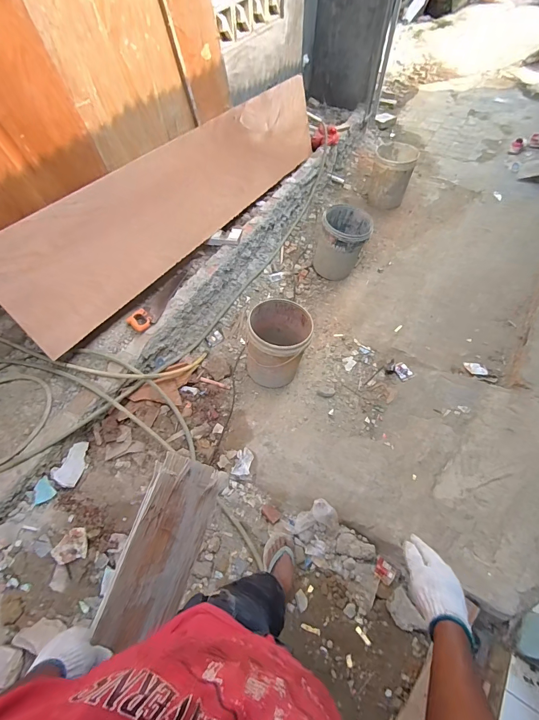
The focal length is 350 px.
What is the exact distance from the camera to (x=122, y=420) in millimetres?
1702

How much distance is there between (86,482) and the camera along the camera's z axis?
1568 mm

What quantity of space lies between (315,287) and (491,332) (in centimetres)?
114.1

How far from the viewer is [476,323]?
2187mm

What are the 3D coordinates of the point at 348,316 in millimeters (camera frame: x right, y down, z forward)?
(525, -288, 2311)

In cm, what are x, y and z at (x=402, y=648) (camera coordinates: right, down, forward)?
(46.6, 101.4, 122.5)

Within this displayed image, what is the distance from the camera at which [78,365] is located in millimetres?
1756

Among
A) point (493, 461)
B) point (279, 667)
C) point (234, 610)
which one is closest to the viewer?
point (279, 667)

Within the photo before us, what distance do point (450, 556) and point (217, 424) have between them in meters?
1.132

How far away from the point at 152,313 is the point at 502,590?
1.929 m

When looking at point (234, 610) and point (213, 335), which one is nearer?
point (234, 610)

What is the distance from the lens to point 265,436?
173.2cm

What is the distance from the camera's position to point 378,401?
1897 mm

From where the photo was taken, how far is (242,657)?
38.1cm

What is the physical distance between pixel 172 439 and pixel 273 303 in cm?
83.9

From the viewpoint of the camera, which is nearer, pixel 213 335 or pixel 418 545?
pixel 418 545

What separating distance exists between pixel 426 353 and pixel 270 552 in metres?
1.412

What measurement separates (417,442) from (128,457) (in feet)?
4.544

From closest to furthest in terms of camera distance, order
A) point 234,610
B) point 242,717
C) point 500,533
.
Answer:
point 242,717, point 234,610, point 500,533

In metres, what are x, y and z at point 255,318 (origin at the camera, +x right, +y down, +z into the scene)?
(-0.072, -0.214, 1.791)

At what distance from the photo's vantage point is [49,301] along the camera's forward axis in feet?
5.086

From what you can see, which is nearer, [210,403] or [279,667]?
[279,667]

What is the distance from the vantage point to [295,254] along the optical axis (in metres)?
2.624
